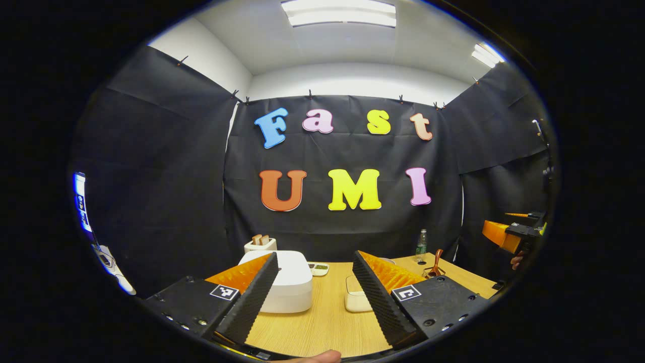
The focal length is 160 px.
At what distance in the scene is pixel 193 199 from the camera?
0.750m

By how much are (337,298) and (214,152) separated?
47.15 inches

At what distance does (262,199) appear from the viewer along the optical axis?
102.8 cm

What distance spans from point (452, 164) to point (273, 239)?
54.66 inches

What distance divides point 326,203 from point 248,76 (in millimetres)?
1913

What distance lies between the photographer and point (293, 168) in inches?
42.55

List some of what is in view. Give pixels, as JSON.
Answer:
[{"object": "wooden table", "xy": [322, 322]}, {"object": "white rice cooker", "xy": [289, 282]}]

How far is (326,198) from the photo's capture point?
1036mm

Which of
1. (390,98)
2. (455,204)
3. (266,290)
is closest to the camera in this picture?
(266,290)

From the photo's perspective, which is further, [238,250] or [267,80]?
[267,80]

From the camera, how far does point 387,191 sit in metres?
1.028

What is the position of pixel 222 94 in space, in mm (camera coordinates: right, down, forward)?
(-795, -818, 915)

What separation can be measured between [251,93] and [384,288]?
1955 mm

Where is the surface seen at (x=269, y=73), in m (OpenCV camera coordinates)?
(-0.645, -1.535, 1.449)

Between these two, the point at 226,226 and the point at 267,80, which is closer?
the point at 226,226

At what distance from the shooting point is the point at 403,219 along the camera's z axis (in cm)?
97.2

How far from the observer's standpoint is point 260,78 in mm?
1443

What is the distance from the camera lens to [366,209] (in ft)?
3.341
